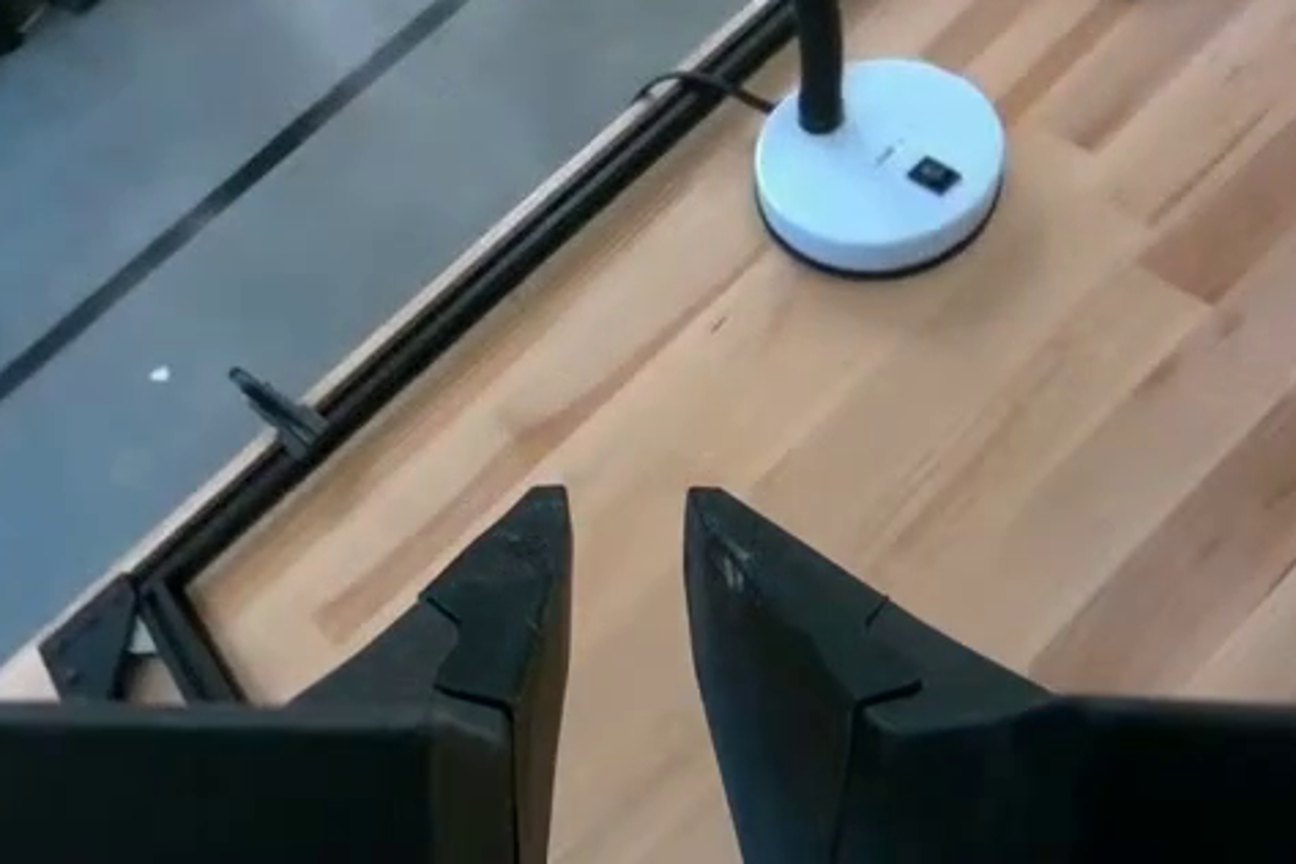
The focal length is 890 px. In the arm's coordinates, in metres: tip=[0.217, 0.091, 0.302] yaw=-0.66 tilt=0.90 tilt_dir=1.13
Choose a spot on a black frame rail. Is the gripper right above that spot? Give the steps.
Black frame rail: pixel (143, 600)
Where the gripper would land: (782, 783)
Offset right in the picture ≈ -0.326 m
Offset up in the picture ≈ 0.099 m
Picture right, in the arm's axes = (cos(yaw), sin(yaw)) = (cos(-0.66), sin(-0.66)) = (0.790, -0.613)
Picture up, in the arm's axes = (-sin(yaw), cos(yaw)) = (0.613, 0.790)
Move = offset right × picture right + offset up × picture up = -0.326 × (0.790, -0.613) + 0.099 × (0.613, 0.790) = (-0.197, 0.278) m
Goal = tip + move = (0.217, 0.091) + (-0.197, 0.278) = (0.020, 0.369) m
Length of the move = √((-0.197)² + 0.278²) = 0.341 m
Lined up (within 0.02 m)? 0.341 ≥ 0.02, so no
